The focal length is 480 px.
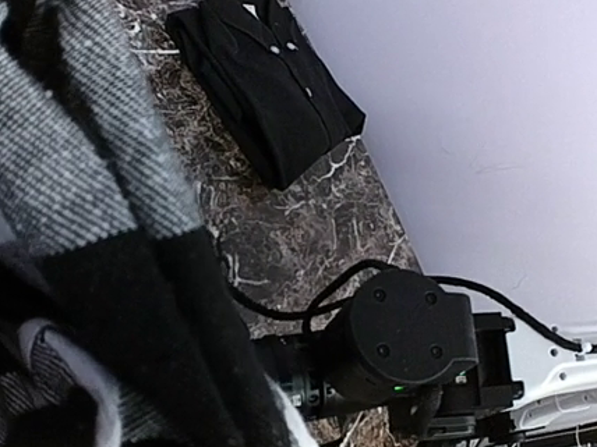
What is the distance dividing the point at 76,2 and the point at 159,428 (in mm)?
67

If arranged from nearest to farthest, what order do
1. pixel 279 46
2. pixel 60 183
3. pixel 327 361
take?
pixel 60 183 < pixel 327 361 < pixel 279 46

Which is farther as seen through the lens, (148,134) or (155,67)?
(155,67)

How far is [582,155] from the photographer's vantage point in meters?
0.662

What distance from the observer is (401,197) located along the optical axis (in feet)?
2.727

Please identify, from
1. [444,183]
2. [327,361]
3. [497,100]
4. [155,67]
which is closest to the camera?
[327,361]

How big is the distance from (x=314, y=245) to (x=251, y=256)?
0.111 metres

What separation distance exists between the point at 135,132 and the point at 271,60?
1.658 feet

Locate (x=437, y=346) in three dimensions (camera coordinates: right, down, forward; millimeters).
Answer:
(67, 58, 218)

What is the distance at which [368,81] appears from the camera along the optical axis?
31.51 inches

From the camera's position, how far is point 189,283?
0.068m

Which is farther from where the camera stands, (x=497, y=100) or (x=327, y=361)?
(x=497, y=100)

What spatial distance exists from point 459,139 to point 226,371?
0.758 meters

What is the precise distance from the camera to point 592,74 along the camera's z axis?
61.7cm

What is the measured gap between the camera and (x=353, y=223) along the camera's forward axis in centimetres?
64.2

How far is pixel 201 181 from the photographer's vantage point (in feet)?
1.458

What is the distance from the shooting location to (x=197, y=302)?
6.8 cm

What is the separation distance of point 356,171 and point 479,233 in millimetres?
258

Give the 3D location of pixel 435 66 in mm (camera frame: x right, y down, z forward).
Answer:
(227, -257, 736)

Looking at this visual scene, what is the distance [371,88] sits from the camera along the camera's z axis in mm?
800

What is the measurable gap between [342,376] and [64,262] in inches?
7.39

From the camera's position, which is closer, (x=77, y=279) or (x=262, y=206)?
(x=77, y=279)

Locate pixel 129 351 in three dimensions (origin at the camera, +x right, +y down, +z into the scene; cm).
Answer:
(-2.5, 1.9, 6.7)
